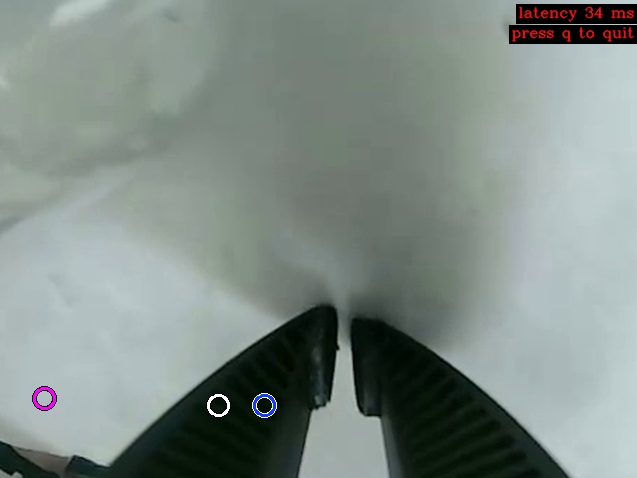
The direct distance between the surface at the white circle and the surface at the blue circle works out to 7 millimetres.
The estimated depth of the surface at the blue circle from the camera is 104 millimetres.
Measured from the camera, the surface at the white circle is 102 millimetres away.
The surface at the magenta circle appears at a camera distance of 197 millimetres.
